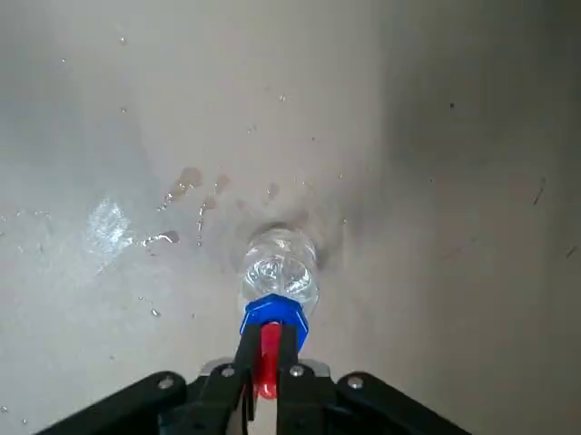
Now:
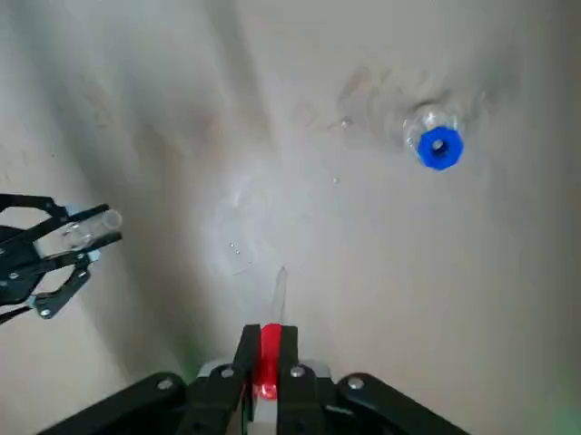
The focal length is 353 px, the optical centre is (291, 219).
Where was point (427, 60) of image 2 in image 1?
[277, 171]
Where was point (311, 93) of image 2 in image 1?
[120, 193]
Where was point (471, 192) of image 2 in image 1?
[333, 339]
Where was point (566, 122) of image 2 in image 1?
[436, 266]
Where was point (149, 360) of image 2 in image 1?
out of view
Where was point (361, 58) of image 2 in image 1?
[190, 156]
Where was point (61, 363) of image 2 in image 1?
out of view
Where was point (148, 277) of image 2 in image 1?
out of view
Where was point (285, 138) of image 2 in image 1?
[80, 250]
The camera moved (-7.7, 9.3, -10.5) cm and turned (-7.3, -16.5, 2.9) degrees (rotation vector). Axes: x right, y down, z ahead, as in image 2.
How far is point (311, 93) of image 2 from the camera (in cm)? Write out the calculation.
In image 1: (120, 193)
Lens distortion: small
Corrected for the turn = (120, 193) rotated by (7.3, 16.5, -2.9) degrees = (229, 157)
Parallax in x = 229 - 311 = -82 px
Pixels from centre = 229 - 291 = -62 px
Depth = (focal length * move right - pixels from centre * move ahead) / parallax = (353 * (-7.7) - (-62) * (-10.5)) / (-82) = (-2718.1 - 651) / (-82) = -3369.1 / (-82) = 41.1 cm
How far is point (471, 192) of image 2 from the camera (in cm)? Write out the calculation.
In image 1: (333, 339)
Lens distortion: small
Corrected for the turn = (333, 339) rotated by (7.3, 16.5, -2.9) degrees = (445, 293)
Parallax in y = 293 - 192 = 101 px
Pixels from centre = 293 - 219 = 74 px
Depth = (focal length * move down - pixels from centre * move ahead) / parallax = (353 * 9.3 - 74 * (-10.5)) / 101 = (3282.9 - (-777)) / 101 = 4059.9 / 101 = 40.2 cm
